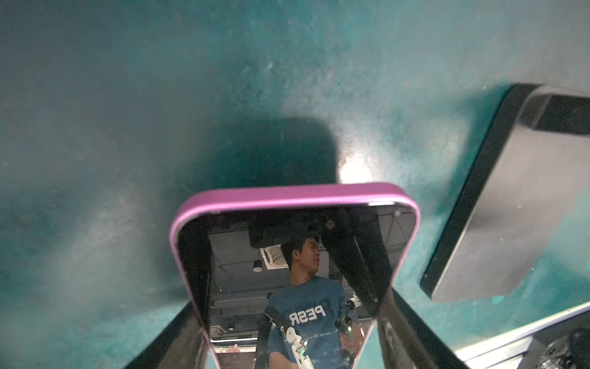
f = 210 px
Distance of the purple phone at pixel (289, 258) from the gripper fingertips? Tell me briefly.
Around 1.5 inches, I'd say.

